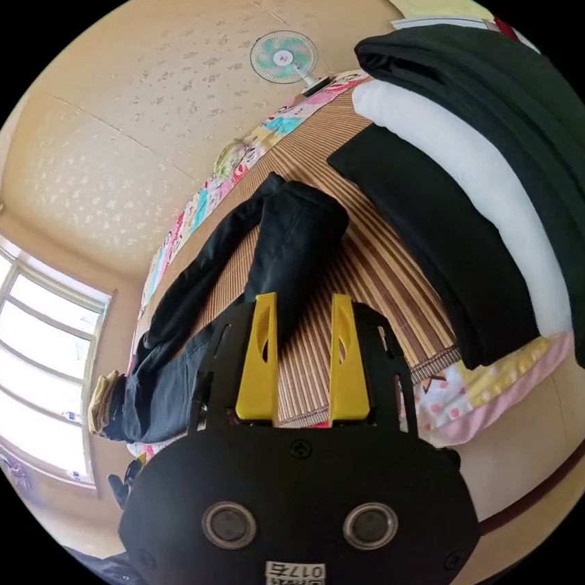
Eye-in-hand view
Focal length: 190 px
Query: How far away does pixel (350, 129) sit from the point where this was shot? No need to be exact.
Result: Roughly 36 centimetres
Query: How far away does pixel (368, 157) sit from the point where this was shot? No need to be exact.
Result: Roughly 20 centimetres
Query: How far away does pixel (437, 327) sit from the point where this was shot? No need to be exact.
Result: Roughly 14 centimetres
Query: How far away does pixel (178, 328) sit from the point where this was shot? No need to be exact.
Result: Roughly 46 centimetres
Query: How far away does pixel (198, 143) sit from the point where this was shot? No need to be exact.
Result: Roughly 111 centimetres
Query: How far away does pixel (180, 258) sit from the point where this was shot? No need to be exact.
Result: Roughly 84 centimetres
